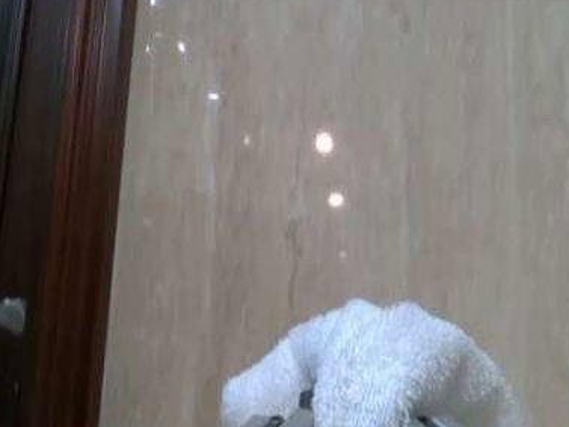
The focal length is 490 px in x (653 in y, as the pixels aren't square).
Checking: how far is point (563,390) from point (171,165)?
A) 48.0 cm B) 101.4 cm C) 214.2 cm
A
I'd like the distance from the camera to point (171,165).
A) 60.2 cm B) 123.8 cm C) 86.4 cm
A
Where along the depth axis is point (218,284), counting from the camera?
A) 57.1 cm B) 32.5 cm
A
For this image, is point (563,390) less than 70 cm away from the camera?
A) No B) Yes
B
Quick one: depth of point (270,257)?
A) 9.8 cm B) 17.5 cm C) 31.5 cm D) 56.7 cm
D
